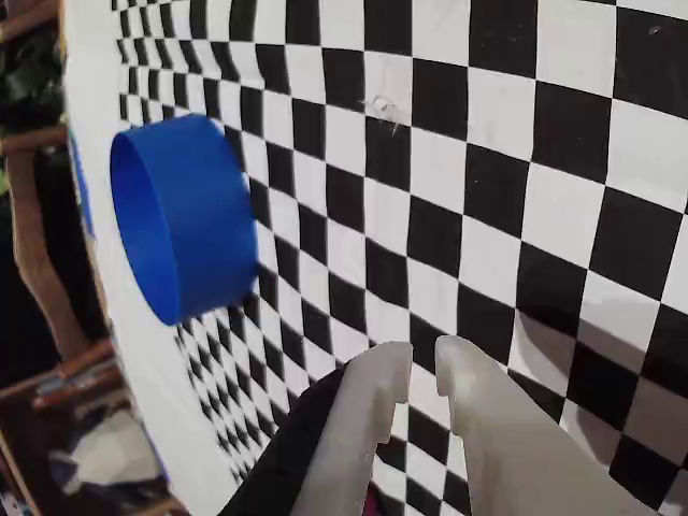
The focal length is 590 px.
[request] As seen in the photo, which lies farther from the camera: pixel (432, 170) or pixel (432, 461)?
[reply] Pixel (432, 461)
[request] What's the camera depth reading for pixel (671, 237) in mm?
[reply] Roughly 111 mm
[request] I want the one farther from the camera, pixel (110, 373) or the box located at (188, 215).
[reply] Pixel (110, 373)
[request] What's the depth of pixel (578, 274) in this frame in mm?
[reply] Roughly 133 mm
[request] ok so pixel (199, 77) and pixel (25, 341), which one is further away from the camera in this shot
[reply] Pixel (25, 341)
